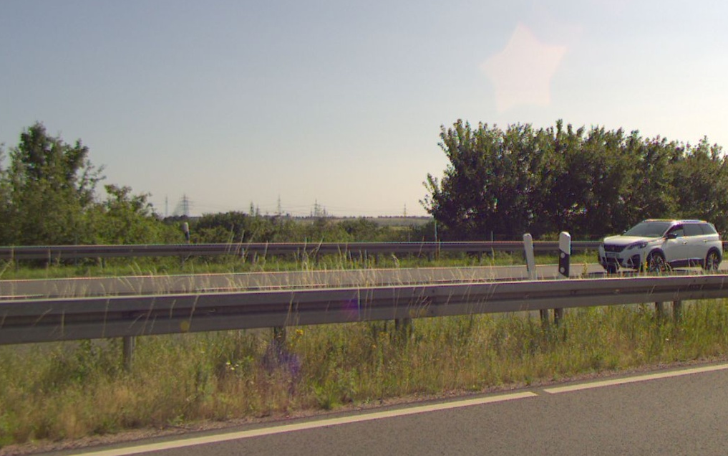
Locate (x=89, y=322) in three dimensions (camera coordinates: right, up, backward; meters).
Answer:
(-2.03, -0.67, -5.50)

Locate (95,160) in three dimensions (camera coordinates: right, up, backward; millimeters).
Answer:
(-8610, 2093, -23664)

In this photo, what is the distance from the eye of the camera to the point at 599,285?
7951mm

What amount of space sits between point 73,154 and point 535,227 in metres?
18.1

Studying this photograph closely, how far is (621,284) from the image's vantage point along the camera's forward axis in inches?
318

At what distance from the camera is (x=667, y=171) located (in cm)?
3178

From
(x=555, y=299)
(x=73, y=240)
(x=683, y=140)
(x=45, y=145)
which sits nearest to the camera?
(x=555, y=299)

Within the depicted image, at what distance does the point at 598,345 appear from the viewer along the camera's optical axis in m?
7.29

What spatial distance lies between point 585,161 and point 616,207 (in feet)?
9.38

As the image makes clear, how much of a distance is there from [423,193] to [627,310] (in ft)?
71.7

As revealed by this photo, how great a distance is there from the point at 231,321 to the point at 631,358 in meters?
4.24

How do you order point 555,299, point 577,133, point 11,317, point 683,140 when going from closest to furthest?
1. point 11,317
2. point 555,299
3. point 577,133
4. point 683,140

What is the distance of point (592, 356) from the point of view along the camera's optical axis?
716 cm

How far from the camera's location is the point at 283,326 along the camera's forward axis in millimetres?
6666

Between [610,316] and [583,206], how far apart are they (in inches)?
962

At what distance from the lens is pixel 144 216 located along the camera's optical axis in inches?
906

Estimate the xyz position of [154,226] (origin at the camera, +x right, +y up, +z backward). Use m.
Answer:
(-6.61, 0.04, -23.16)

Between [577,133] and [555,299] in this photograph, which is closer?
[555,299]

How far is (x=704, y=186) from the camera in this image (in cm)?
3419

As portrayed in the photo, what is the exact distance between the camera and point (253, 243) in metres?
20.7

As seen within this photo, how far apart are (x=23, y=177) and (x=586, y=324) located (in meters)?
18.3

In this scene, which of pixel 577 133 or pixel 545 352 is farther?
pixel 577 133

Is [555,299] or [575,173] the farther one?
[575,173]
